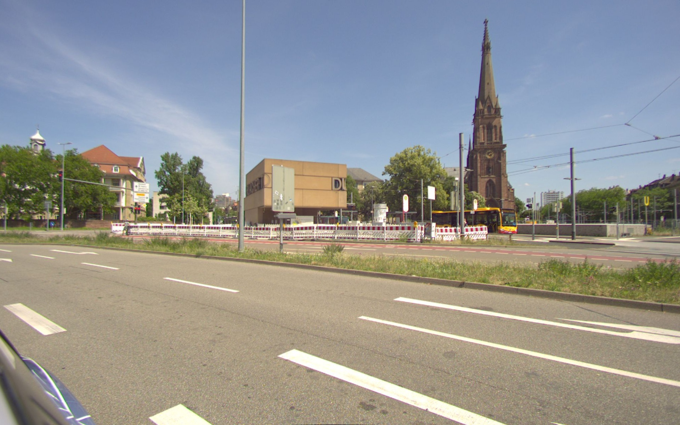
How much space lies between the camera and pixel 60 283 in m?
8.62

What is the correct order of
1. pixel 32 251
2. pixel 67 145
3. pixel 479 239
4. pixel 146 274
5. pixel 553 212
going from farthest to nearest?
1. pixel 67 145
2. pixel 553 212
3. pixel 479 239
4. pixel 32 251
5. pixel 146 274

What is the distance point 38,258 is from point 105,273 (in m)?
7.66

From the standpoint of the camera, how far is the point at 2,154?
78185mm

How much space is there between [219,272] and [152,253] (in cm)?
744

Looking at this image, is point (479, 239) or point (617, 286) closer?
point (617, 286)

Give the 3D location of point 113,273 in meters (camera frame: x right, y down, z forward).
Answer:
(-6.32, 1.73, 10.09)

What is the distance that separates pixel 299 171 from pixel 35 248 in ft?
72.8

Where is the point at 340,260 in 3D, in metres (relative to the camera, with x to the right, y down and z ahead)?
(0.21, 1.64, 12.10)

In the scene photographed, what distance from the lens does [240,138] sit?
1428 centimetres

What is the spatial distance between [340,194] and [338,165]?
3025mm

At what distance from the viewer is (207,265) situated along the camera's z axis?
38.2 ft

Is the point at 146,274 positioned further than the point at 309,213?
No

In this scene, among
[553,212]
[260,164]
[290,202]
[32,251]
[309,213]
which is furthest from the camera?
[309,213]

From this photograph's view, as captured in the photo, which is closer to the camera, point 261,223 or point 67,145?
point 261,223

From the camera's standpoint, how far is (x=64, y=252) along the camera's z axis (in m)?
17.7

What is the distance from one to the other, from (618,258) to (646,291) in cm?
994

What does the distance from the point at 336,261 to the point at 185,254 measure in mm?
6855

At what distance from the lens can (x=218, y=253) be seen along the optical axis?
48.2 feet

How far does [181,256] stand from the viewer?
14.1 meters

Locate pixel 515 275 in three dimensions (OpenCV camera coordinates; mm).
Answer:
(4231, 1454, 8249)

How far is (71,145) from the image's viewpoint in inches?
2007

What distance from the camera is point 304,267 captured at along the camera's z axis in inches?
394
